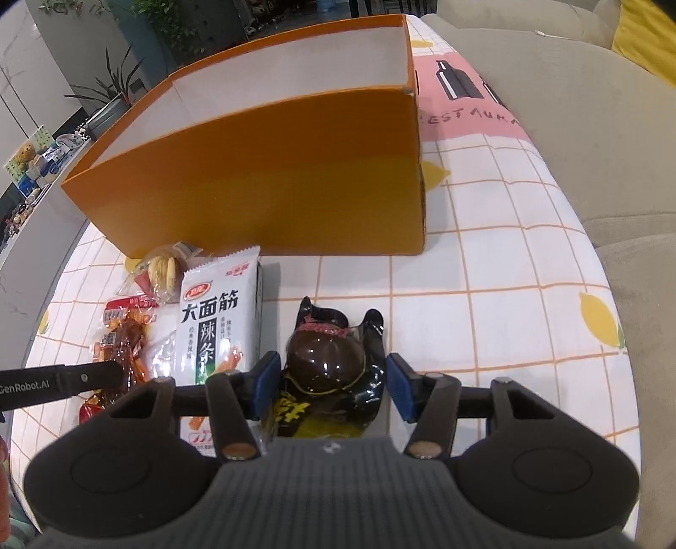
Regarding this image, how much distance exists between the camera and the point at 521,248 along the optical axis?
18.5 cm

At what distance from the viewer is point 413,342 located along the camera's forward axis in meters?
0.172

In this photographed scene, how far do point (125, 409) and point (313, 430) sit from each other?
0.076 m

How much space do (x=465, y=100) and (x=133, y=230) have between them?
0.366 metres

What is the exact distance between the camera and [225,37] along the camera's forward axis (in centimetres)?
246.3

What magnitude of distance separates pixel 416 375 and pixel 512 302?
4.11 inches

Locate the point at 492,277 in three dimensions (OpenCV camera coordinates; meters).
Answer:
(0.099, -0.005, 0.180)

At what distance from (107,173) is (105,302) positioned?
14.5 cm

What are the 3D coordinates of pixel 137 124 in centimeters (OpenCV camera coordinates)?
(-21.8, -17.9, 26.8)

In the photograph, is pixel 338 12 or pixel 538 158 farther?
pixel 338 12

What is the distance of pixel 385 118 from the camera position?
0.123 metres

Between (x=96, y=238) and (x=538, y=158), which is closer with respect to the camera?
(x=538, y=158)

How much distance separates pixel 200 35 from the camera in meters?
2.021

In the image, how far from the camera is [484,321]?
0.550ft

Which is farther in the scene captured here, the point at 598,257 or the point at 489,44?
the point at 489,44

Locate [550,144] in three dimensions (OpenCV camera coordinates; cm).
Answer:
(22.9, -14.9, 25.3)

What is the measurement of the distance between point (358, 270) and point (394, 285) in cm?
2.7

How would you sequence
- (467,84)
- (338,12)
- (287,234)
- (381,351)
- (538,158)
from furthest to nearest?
(338,12)
(467,84)
(538,158)
(287,234)
(381,351)

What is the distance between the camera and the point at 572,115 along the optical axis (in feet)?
0.879

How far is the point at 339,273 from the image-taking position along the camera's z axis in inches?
8.27

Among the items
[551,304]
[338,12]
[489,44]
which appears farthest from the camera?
[338,12]

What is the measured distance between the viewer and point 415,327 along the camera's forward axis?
0.177 meters

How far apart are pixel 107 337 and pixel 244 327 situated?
0.130m
